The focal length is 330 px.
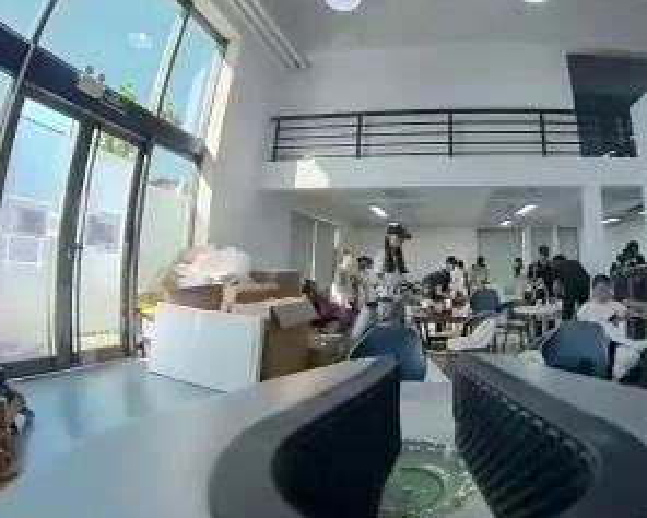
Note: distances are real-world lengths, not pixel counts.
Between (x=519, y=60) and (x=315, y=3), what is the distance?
11.548ft

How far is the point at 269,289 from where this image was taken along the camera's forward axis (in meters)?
3.60

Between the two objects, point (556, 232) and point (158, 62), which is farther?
point (556, 232)

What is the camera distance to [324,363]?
367.7cm

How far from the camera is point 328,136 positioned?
4.94 m

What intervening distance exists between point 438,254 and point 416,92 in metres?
3.23

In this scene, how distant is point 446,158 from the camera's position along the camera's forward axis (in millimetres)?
4173

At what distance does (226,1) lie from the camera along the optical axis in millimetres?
3626

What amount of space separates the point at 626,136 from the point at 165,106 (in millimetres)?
6425

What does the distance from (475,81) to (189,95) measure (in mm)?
4055

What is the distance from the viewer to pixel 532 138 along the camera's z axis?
386.9 centimetres

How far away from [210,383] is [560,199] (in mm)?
5323

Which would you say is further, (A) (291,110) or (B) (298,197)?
(B) (298,197)

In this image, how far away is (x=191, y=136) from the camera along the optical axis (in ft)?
13.15

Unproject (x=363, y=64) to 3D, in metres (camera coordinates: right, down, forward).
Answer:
(0.510, -3.071, 4.673)

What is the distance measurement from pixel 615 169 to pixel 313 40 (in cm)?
524.0

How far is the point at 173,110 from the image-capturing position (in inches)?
151.09

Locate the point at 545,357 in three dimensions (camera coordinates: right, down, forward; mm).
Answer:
(1292, 656, 1696)

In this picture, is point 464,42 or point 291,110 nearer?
point 464,42

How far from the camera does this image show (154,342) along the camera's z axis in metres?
3.24

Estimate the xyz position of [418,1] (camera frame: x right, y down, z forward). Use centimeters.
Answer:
(131.7, -418.7, 421.0)
